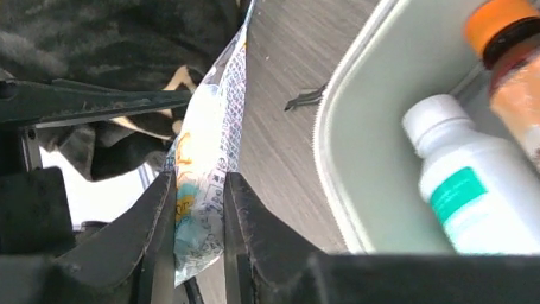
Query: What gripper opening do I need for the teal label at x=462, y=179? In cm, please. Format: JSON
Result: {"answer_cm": 1.3}
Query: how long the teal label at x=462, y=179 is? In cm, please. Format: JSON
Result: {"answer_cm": 2.5}
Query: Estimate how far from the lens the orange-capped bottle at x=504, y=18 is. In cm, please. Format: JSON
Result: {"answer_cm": 19.6}
